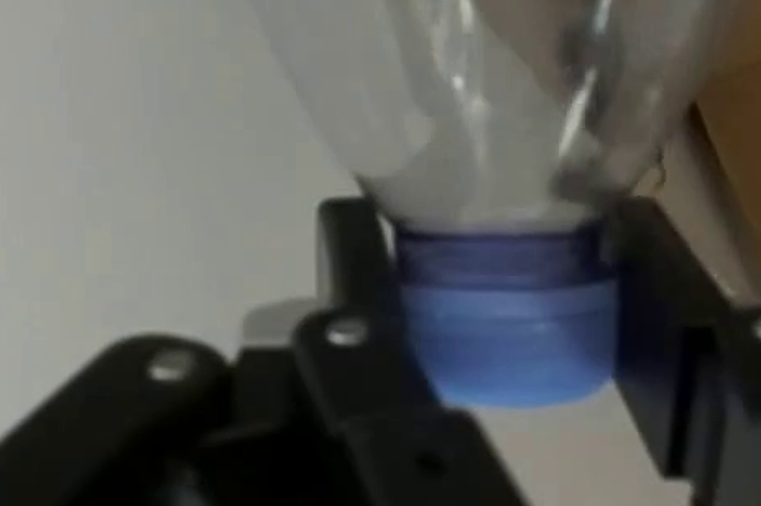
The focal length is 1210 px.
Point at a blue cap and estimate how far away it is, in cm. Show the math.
Pixel: (507, 293)
Endpoints: (506, 235), (509, 406)
Apparent span = sqrt((509 - 506)^2 + (406 - 235)^2) = 171 px
Physical span ≈ 2.2 cm
Distance from the camera = focal length * physical span / apparent span = 1210 * 2.2 / 171 = 15.6 cm
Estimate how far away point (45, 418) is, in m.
0.11
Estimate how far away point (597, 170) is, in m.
0.15
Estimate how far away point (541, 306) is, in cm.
15.4
